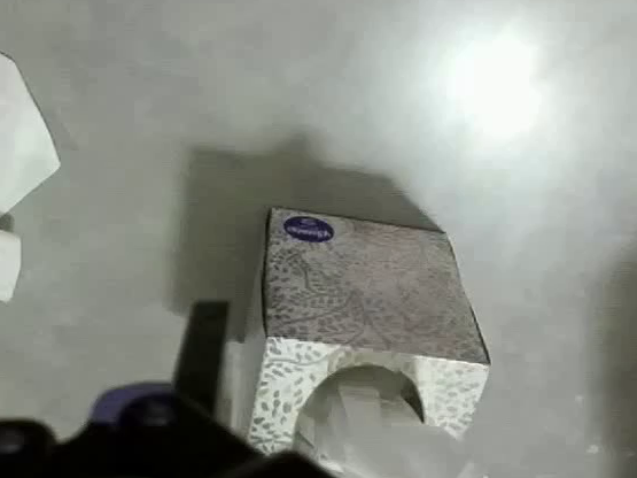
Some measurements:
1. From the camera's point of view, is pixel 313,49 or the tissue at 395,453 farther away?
Pixel 313,49, it's more distant.
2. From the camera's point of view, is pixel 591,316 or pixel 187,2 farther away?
Pixel 591,316, it's more distant.
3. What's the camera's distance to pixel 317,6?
The camera is 45.2 cm from pixel 317,6.
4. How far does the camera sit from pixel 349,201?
51.4 cm, roughly.
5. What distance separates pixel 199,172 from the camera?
Roughly 50.2 cm.
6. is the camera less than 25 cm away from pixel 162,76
No.
